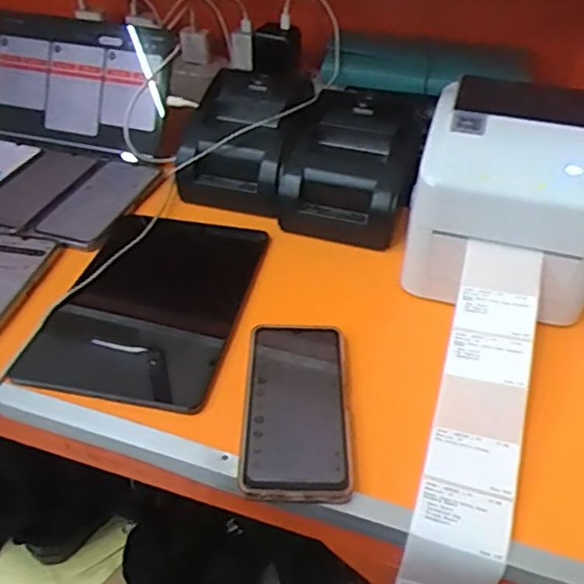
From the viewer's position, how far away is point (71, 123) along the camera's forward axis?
0.84m

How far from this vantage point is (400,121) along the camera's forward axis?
66.7 centimetres

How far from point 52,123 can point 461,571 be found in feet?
2.46

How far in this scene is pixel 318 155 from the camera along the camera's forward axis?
65.9 centimetres

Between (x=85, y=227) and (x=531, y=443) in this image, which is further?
(x=85, y=227)

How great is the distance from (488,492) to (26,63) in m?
0.79

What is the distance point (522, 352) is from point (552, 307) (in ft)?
0.31

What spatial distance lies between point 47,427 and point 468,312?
0.35 m

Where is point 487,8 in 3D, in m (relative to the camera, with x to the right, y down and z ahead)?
(0.381, -0.552, 1.191)

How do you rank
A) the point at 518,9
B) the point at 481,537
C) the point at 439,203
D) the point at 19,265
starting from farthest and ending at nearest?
the point at 518,9
the point at 19,265
the point at 439,203
the point at 481,537

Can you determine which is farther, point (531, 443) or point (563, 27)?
point (563, 27)

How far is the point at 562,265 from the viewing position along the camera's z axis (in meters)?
0.52

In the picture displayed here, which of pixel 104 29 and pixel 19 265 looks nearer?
pixel 19 265

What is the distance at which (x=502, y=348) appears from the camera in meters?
0.48

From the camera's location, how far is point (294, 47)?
84.3 centimetres

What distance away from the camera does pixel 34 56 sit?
0.87 m

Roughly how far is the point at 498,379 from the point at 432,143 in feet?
0.70

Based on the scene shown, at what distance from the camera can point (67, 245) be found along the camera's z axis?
654 millimetres

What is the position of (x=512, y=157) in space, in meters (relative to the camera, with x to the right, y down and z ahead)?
(0.187, -0.114, 0.519)

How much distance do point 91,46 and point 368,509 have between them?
2.228 feet

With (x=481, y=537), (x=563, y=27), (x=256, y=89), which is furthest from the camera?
(x=563, y=27)

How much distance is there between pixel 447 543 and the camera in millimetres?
405

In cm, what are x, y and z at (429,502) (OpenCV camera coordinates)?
(9.3, 14.3, 41.6)
